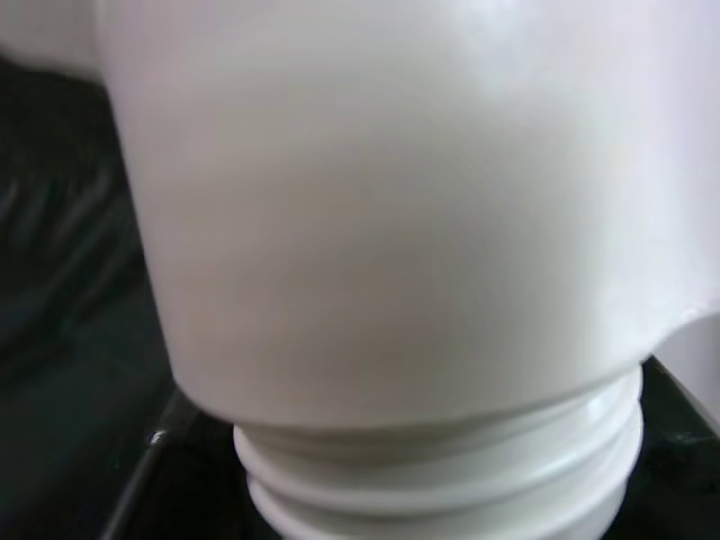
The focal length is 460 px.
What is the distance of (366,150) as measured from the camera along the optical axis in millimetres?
57

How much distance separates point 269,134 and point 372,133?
0.049ft

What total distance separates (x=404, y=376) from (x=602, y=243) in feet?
0.110

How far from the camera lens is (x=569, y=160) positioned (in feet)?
0.200

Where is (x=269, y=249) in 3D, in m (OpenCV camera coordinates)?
(-0.013, -0.003, 0.061)

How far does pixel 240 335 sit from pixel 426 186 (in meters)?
0.032

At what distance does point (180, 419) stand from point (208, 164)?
3.6 centimetres

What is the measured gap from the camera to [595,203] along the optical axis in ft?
0.206

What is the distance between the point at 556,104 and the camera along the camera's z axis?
0.060 meters

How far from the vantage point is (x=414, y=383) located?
0.056 metres

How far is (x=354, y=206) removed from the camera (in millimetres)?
57

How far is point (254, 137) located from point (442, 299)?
0.111 feet

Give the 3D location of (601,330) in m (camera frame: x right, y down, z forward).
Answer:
(0.032, 0.008, 0.061)

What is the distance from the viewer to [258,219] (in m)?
0.062

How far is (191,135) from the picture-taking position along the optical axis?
7.3 cm

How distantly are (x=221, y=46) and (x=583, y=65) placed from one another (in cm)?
5.3

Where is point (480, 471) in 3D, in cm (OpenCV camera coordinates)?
(1.4, 2.4, 5.4)

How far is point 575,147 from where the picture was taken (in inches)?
2.42
